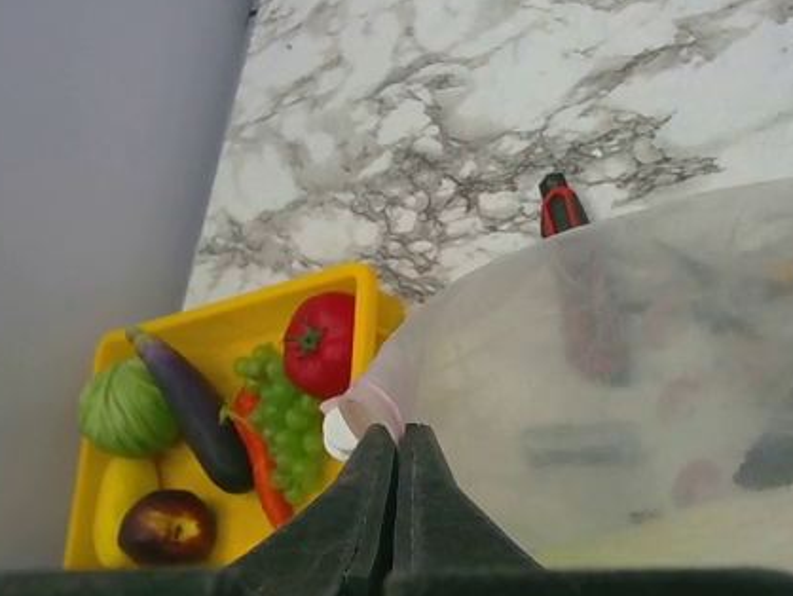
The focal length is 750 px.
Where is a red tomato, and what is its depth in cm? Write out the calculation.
Location: (317, 336)
Edges: (315, 395), (322, 295)
Span in the image = √((322 − 315)² + (395 − 295)²) = 100 px
True span ≈ 7.6 cm
Distance from the camera = focal length × true span / span in the image = 750 × 7.6 / 100 = 57.0 cm
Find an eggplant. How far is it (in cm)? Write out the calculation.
Location: (194, 399)
Edges: (178, 416), (218, 394)
Span in the image = √((218 − 178)² + (416 − 394)²) = 46 px
True span ≈ 3.9 cm
Distance from the camera = focal length × true span / span in the image = 750 × 3.9 / 46 = 63.6 cm
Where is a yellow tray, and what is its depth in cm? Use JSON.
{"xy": [215, 333], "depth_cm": 69.2}
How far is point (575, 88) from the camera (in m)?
0.548
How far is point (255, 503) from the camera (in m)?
0.641
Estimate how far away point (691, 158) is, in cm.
47.8
